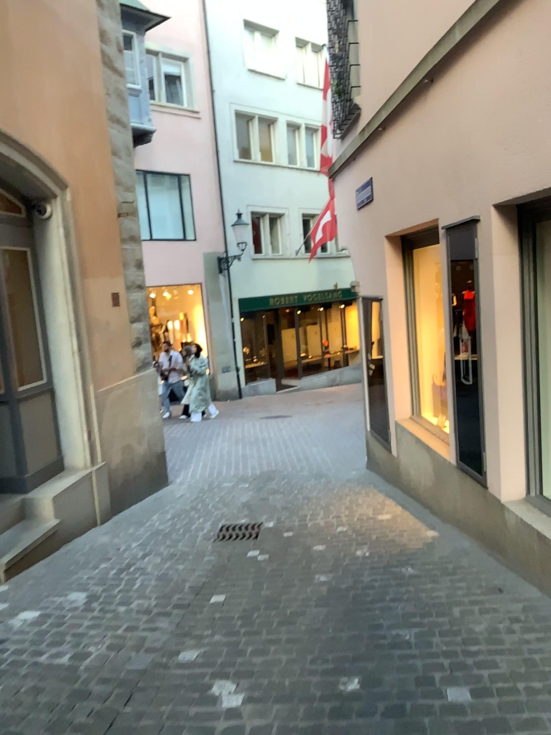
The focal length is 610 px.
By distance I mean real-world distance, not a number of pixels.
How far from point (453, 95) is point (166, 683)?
3.63 metres

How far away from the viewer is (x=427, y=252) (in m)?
4.76

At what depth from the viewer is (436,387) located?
15.1 ft

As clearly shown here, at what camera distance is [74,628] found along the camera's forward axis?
10.4 feet

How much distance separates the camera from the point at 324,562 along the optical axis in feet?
13.0

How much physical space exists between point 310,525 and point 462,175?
9.11ft

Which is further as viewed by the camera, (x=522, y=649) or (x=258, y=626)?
(x=258, y=626)

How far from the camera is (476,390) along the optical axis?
13.8 ft

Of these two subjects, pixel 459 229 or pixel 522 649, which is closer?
pixel 522 649

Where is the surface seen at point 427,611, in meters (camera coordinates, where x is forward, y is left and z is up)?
(3.07, -0.77, -1.26)

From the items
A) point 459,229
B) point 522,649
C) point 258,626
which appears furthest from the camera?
point 459,229

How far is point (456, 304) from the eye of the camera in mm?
4230

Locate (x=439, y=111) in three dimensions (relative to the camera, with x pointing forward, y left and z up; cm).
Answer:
(411, -110, 165)

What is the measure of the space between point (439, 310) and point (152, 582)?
8.73 ft

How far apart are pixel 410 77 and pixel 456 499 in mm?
3074

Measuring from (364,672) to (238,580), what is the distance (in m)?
1.40

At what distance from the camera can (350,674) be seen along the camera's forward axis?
2.53 metres

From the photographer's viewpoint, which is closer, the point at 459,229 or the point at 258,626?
the point at 258,626

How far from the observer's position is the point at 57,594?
144 inches

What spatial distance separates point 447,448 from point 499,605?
159cm

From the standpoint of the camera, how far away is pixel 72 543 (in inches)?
185

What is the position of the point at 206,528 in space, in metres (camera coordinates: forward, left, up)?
(4.95, 0.54, -1.36)

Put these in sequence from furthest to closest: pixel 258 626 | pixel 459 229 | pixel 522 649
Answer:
pixel 459 229 > pixel 258 626 > pixel 522 649
